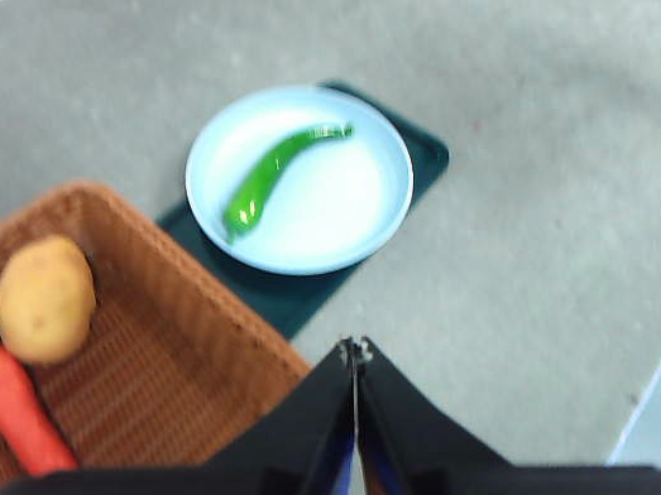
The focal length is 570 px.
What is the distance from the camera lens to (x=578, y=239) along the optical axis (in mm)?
509

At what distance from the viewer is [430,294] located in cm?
48.1

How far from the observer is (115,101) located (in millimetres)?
596

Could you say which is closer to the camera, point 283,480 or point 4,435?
point 283,480

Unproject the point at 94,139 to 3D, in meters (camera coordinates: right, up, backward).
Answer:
(-0.229, 0.105, -0.569)

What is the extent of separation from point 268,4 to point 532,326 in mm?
476

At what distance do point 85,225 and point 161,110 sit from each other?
0.171 metres

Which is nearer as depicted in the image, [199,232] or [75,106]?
[199,232]

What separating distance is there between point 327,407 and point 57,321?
36.1 cm

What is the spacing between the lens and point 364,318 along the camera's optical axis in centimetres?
46.9

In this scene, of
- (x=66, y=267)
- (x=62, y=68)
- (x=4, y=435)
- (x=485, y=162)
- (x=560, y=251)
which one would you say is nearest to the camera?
(x=4, y=435)

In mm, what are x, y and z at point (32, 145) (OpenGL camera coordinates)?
(-285, 98, -564)

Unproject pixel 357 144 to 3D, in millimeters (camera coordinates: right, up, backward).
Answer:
(26, 102, -565)

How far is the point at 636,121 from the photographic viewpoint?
0.585 m

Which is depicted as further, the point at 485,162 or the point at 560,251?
the point at 485,162

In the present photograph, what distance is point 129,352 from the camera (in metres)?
0.441

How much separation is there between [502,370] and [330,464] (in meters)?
0.380

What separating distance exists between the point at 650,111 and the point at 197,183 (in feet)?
1.541

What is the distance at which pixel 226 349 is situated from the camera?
41.9 cm

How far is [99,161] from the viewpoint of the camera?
556mm

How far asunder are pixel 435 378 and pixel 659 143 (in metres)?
0.349

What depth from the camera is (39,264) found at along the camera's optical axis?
1.362 feet

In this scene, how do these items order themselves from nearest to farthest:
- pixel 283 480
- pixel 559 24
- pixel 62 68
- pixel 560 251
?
pixel 283 480
pixel 560 251
pixel 62 68
pixel 559 24
